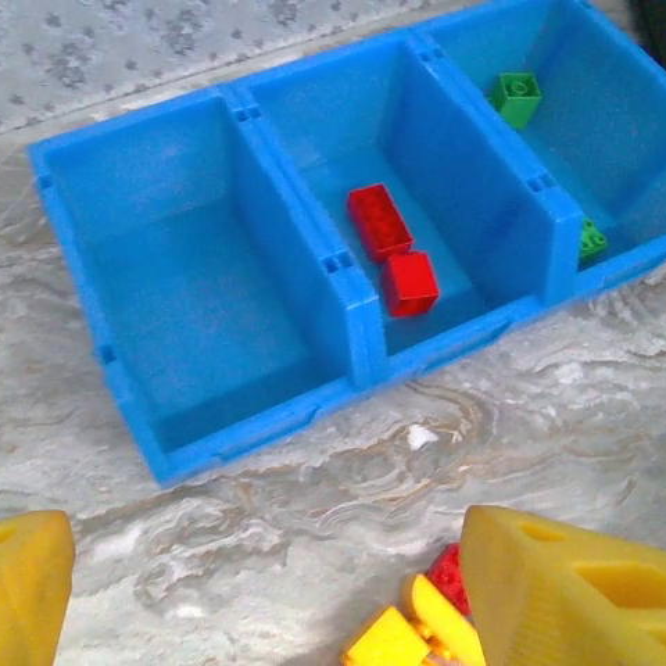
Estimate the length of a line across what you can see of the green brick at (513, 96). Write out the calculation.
Physical size ≈ 4.5 cm
Opposite edges: (492, 85), (537, 108)
Size in the image = √((537 - 492)² + (108 - 85)²) = 51 px
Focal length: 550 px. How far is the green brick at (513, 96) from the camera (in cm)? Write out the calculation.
Distance from the camera = focal length × physical size / size in the image = 550 × 4.5 / 51 = 48.5 cm
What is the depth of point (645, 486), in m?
0.387
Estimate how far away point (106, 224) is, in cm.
44.7
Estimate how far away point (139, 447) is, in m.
0.314
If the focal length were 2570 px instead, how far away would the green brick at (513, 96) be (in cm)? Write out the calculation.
Distance from the camera = focal length × physical size / size in the image = 2570 × 4.5 / 51 = 226.8 cm
